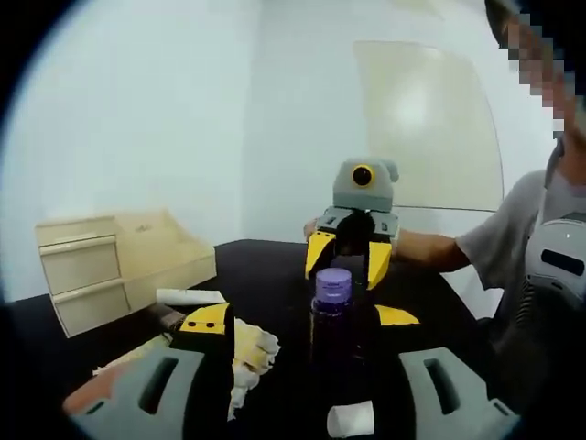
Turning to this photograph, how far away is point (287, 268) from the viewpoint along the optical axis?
1.503 ft

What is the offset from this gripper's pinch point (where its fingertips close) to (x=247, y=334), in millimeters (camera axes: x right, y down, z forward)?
(-49, 69, 49)

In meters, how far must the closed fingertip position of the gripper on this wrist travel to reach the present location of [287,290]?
0.228

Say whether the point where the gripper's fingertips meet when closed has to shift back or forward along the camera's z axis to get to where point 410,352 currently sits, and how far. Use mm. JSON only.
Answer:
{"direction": "back", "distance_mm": 72}

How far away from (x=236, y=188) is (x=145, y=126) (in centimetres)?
46.2

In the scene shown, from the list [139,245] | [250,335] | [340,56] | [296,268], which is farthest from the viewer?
[340,56]

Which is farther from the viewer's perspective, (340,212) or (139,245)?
(139,245)

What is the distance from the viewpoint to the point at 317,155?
0.694 m

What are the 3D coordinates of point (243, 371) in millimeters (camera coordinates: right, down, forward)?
(-45, 127, 121)

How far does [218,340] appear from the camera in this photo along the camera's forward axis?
0.065 m

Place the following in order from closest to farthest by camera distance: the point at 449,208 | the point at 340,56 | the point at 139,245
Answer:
the point at 139,245, the point at 449,208, the point at 340,56

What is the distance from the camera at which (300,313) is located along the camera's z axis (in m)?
0.258

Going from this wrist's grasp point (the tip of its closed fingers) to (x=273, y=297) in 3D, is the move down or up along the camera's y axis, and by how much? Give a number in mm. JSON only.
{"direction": "down", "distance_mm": 80}

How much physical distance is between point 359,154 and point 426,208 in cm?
31.2

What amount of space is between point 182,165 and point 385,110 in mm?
735

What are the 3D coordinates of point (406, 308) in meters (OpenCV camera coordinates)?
(0.168, 0.136, 0.242)

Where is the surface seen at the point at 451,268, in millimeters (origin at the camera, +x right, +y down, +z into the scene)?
(317, 99, 295)

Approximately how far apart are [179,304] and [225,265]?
22.7 cm

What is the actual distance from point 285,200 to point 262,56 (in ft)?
2.560

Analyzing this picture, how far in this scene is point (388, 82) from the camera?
569mm

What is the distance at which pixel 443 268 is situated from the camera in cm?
30.4

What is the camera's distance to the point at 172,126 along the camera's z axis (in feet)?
1.461

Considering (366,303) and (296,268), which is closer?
(366,303)

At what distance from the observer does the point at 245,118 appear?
2.546 feet

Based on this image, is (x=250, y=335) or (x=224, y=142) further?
(x=224, y=142)

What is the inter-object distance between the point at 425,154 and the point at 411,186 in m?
0.137

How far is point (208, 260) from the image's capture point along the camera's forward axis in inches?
14.19
